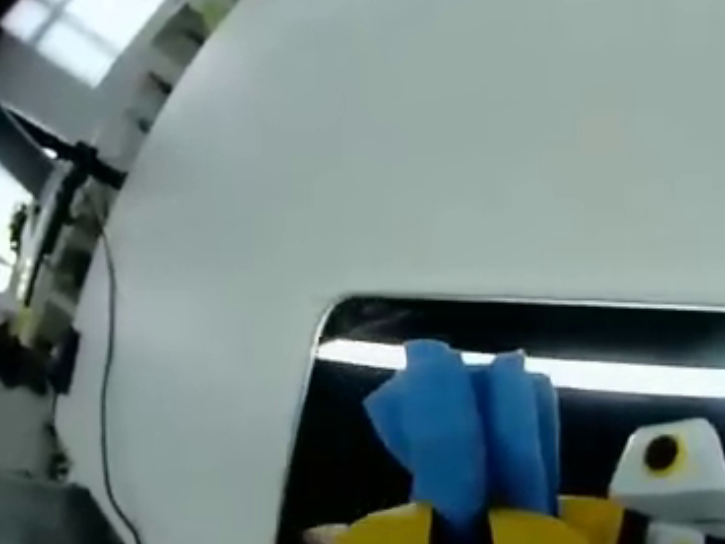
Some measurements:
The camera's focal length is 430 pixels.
[request] Can you tell me which is farther away, pixel (279, 502) or pixel (514, 478)?
[reply] pixel (279, 502)
[request] Can you tell me which is farther away, pixel (425, 65) or pixel (443, 260)?
[reply] pixel (425, 65)
[request] Can you tell me which is farther away, pixel (183, 409) or pixel (520, 236)?
[reply] pixel (183, 409)
[request] Estimate the camera's range to pixel (407, 51).
[reply] around 261mm
[request] Taking depth into account, what's the distance between pixel (520, 236) and pixel (183, 409)?
[reply] around 237mm
